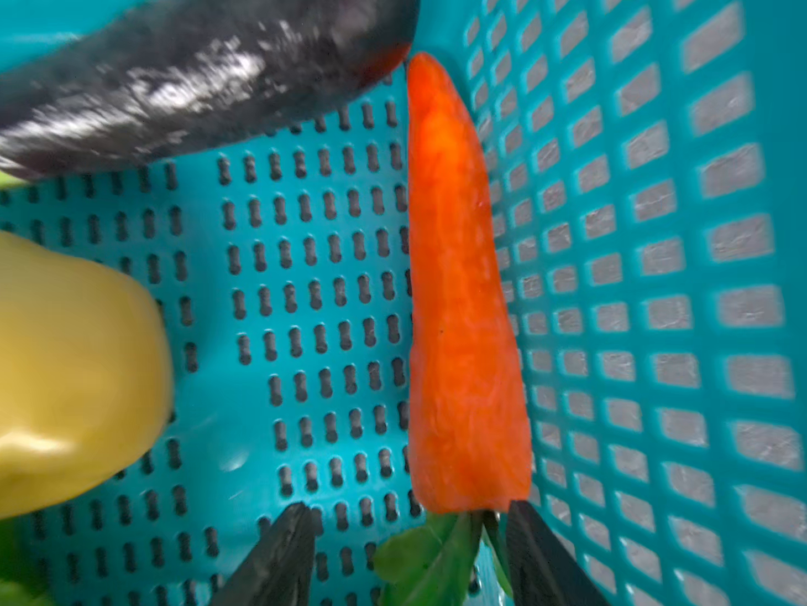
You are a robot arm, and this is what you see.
<question>Imagine looking back at the camera from the far side of the scene. Would the orange carrot at (x=462, y=321) be on your right or left compared to the dark eggplant at (x=163, y=86)?</question>
<answer>left</answer>
<question>Which way would a fan aimed from the orange carrot at (x=462, y=321) at the dark eggplant at (x=163, y=86) push the air, left or right as seen by the camera?</question>
<answer>left</answer>
<question>Using the usual image convention with the origin at the top-left corner, which has a greater row index: the dark eggplant at (x=163, y=86) or the orange carrot at (x=462, y=321)?</question>
<answer>the orange carrot</answer>
